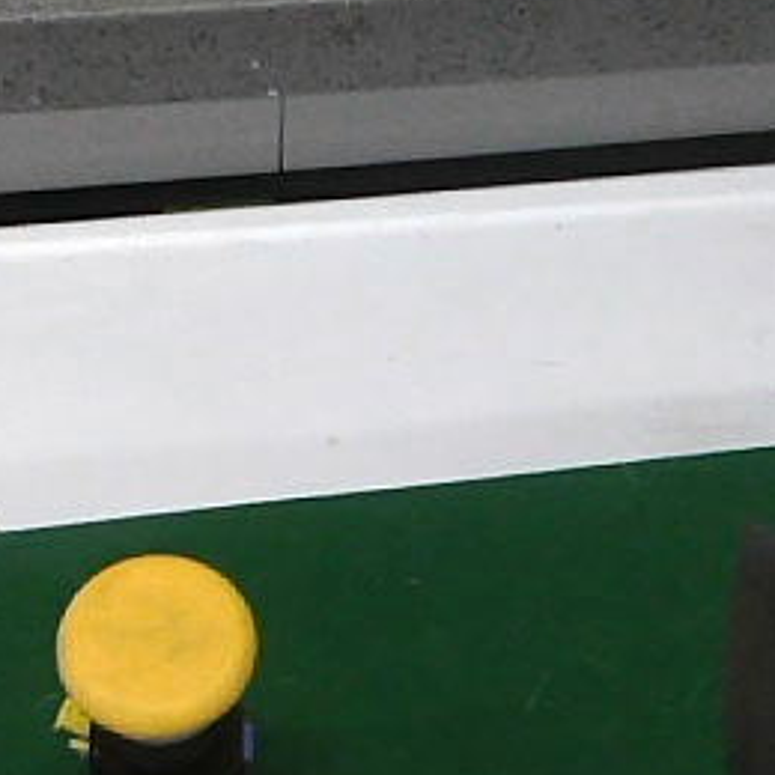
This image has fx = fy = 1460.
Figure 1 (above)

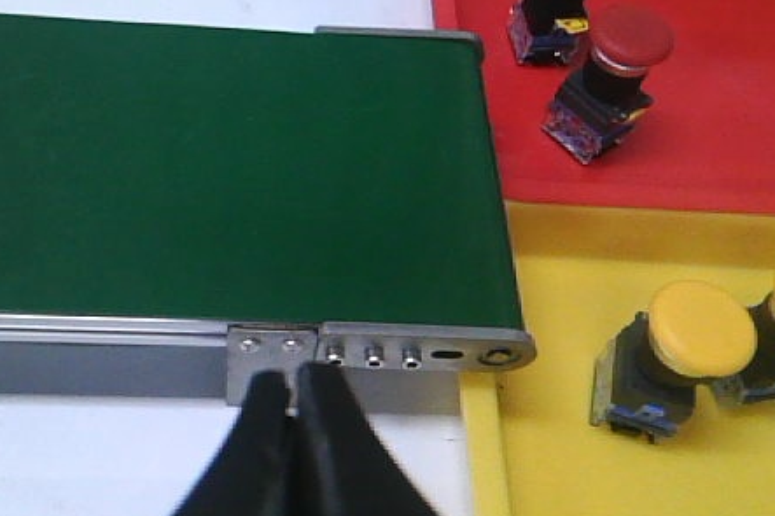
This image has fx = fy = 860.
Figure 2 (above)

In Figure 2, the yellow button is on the right.
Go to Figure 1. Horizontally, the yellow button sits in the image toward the left.
